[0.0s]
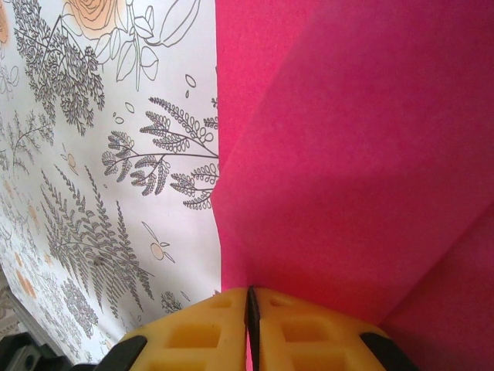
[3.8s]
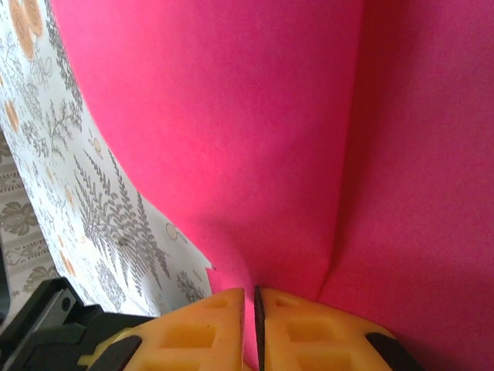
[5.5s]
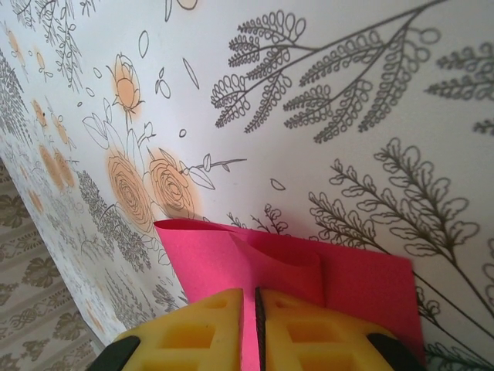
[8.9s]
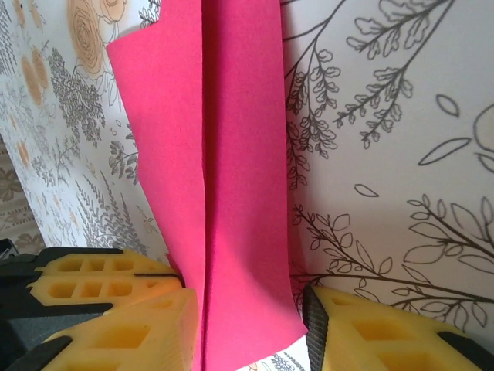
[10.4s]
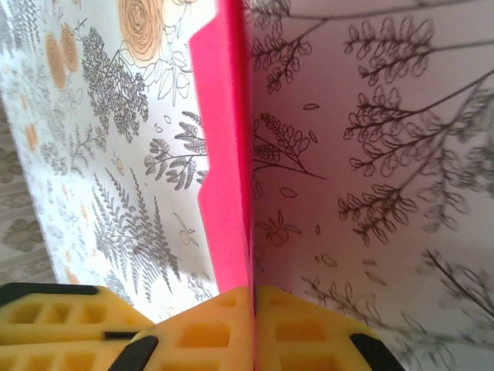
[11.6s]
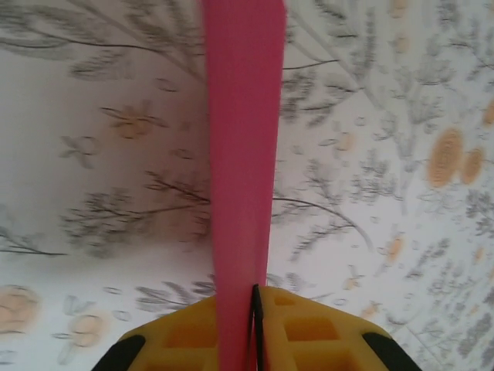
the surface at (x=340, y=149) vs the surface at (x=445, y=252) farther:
the surface at (x=445, y=252)
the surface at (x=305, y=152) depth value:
13.5 cm
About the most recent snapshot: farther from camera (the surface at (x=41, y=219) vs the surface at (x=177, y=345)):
the surface at (x=41, y=219)
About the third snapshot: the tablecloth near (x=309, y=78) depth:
5.5 cm
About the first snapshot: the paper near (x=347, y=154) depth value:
5.8 cm
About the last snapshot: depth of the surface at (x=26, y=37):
7.7 cm
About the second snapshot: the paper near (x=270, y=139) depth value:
6.6 cm
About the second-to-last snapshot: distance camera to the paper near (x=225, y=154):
11.0 cm
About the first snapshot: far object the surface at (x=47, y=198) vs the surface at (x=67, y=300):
the surface at (x=67, y=300)
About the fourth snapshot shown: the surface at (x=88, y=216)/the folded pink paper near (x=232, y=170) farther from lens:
the surface at (x=88, y=216)
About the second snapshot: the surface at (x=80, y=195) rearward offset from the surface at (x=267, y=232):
15.2 cm
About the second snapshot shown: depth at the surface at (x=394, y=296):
5.9 cm
